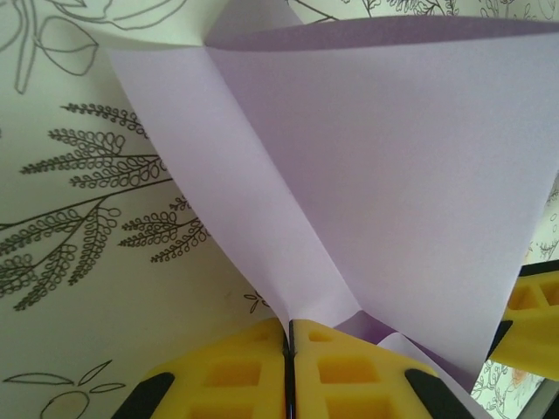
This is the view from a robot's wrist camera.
the point at (320, 223) depth estimate: 10 centimeters.
the point at (151, 163) distance to camera: 7 centimeters.
the point at (460, 221) depth (from camera): 8 centimeters.
depth diff the point at (244, 258) - the point at (135, 104): 2 centimeters.
depth to the point at (124, 289): 7 centimeters.
straight-line distance the point at (244, 258) to the point at (135, 104): 5 centimeters.
the point at (124, 164) distance to camera: 7 centimeters.
3D distance between the point at (151, 163) and the point at (124, 289): 3 centimeters.
